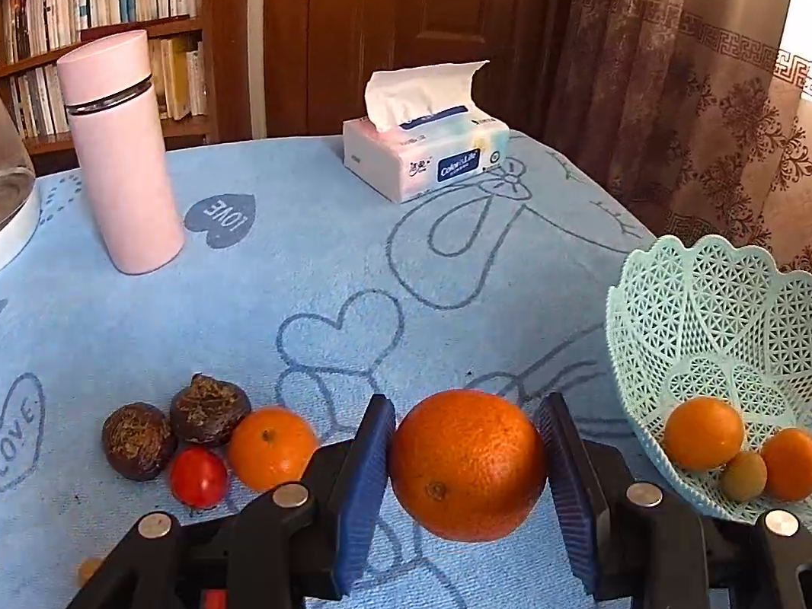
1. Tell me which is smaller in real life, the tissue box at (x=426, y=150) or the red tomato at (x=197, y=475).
the red tomato
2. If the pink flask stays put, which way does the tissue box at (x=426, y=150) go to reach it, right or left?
left
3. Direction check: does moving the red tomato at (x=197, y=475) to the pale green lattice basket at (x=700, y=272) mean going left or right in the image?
right
